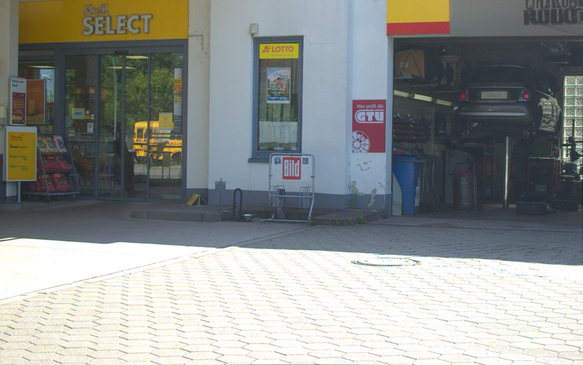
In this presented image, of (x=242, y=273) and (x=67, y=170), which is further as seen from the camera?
(x=67, y=170)

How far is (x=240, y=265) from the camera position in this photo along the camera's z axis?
10526mm

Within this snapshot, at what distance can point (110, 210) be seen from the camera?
57.1 feet

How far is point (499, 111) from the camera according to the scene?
19535 millimetres

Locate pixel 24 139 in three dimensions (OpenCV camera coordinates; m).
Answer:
(-4.85, -0.72, 19.01)

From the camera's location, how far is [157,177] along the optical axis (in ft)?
78.9

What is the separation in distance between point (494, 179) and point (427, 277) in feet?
47.3

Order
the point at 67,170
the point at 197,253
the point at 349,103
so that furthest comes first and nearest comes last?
the point at 67,170, the point at 349,103, the point at 197,253

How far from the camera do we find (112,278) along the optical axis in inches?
374

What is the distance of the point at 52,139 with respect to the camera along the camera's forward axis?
19493mm

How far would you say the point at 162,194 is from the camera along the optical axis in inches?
766

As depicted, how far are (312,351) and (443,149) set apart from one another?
525 inches

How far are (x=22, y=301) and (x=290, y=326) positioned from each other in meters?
2.42

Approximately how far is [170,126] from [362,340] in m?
17.1

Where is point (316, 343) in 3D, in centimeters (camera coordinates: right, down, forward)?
(18, 108, 687)

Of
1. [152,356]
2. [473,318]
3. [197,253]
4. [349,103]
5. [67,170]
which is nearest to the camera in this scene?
[152,356]

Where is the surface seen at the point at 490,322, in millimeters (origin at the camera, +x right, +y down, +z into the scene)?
(1472, 1042, 7621)

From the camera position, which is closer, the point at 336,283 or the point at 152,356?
the point at 152,356

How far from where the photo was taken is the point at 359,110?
58.7 feet

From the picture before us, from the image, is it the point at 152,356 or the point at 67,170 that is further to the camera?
the point at 67,170

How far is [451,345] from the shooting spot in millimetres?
6855

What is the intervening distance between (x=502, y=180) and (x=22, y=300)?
1807 cm

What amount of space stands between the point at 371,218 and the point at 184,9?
5.81m
